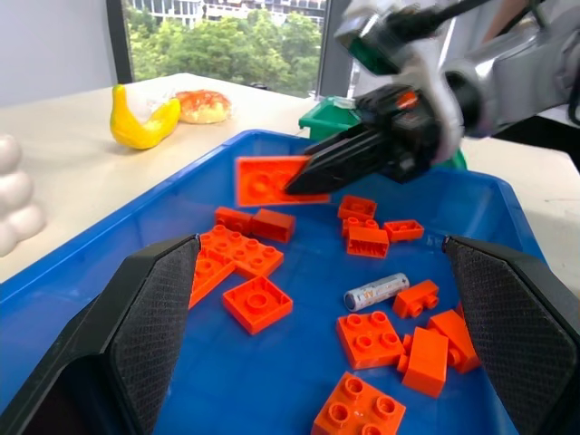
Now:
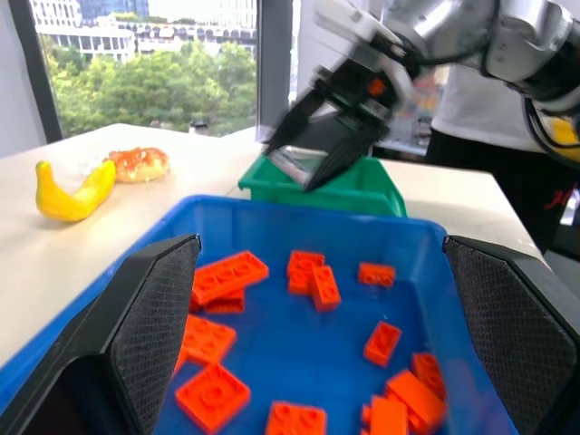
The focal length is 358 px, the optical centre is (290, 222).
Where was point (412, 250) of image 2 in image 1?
[472, 204]
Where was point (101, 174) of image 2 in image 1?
[168, 109]
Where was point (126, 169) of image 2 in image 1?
[190, 109]
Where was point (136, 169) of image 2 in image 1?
[199, 111]
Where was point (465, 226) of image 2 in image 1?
[530, 200]
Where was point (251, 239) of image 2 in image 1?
hidden
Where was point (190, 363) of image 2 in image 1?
[238, 274]
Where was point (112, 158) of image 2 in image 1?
[179, 97]
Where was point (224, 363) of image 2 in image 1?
[270, 278]
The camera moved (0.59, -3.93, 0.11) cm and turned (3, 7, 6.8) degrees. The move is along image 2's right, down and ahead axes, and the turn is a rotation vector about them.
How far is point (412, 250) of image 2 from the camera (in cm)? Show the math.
Same point in image 1: (472, 204)
Lens distortion: small
With the camera's turn undone = (472, 204) rotated by (-3, -7, -6.8) degrees = (418, 205)
Parallax in y = 205 − 250 = -45 px
Pixels from centre = 205 − 222 = -17 px
Depth = (focal length × move down − pixels from centre × move ahead) / parallax = (358 × (-3.93) − (-17) × 0.11) / (-45) = (-1406.94 − (-1.87)) / (-45) = -1405.07 / (-45) = 31.2 cm
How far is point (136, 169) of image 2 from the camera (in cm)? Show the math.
Same point in image 1: (199, 111)
Lens distortion: small
With the camera's turn undone = (199, 111) rotated by (-3, -7, -6.8) degrees = (140, 141)
Parallax in y = 141 − 169 = -28 px
Pixels from centre = 141 − 222 = -81 px
Depth = (focal length × move down − pixels from centre × move ahead) / parallax = (358 × (-3.93) − (-81) × 0.11) / (-28) = (-1406.94 − (-8.91)) / (-28) = -1398.03 / (-28) = 49.9 cm
